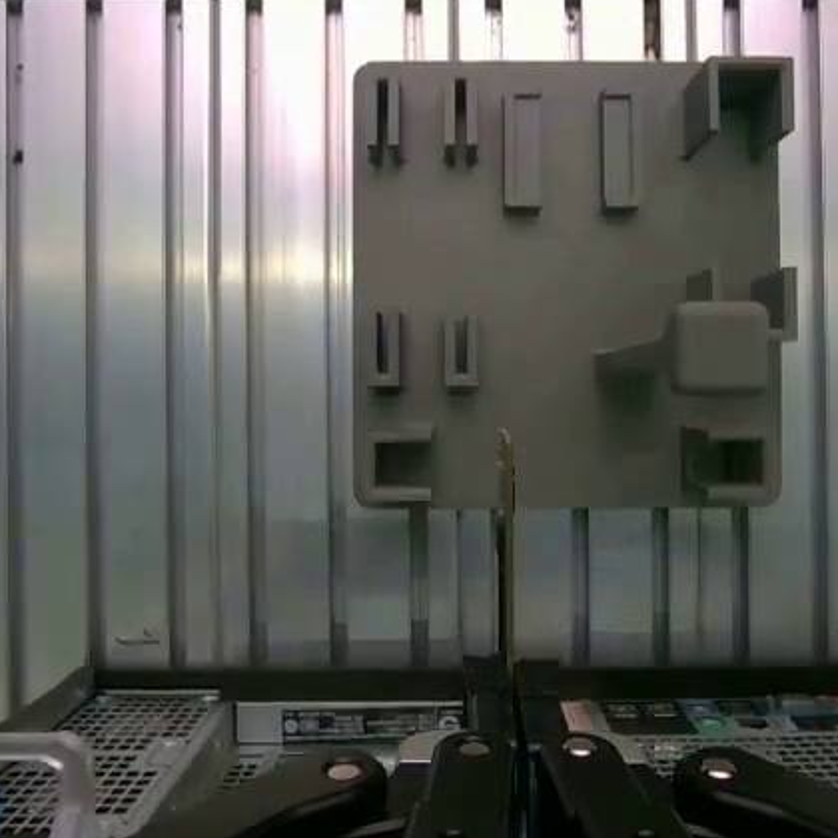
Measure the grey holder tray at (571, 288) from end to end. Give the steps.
Actual span ~ 21.4 cm
Edges: (571, 64), (575, 505)
Span in the image = sqrt((575 - 571)**2 + (505 - 64)**2) = 441 px
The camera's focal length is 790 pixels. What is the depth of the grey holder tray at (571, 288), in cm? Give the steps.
Depth = focal length * actual span / span in the image = 790 * 21.4 / 441 = 38.3 cm
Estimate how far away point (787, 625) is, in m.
0.388
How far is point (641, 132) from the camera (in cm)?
37.3
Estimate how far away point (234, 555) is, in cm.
38.8
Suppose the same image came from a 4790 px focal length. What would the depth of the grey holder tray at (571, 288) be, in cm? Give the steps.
Depth = focal length * actual span / span in the image = 4790 * 21.4 / 441 = 232.4 cm
